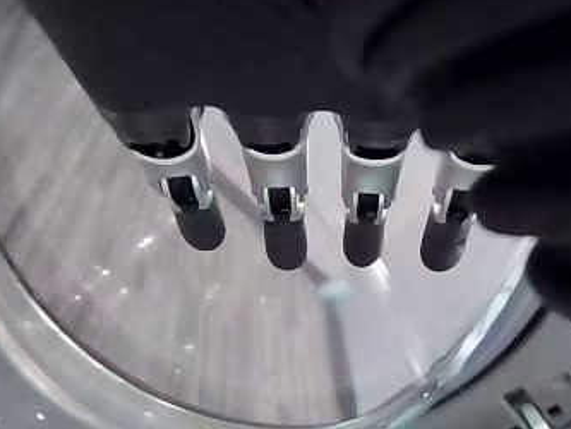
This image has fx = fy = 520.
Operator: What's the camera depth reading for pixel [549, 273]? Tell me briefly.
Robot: Approximately 3 in.
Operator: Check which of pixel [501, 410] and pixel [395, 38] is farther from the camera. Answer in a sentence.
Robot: That would be pixel [501, 410].
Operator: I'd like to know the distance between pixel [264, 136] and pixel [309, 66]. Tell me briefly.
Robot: approx 2 in
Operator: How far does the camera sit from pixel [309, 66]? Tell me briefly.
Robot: About 3 in.
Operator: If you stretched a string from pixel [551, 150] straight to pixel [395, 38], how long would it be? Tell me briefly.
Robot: Straight line: 1 in.
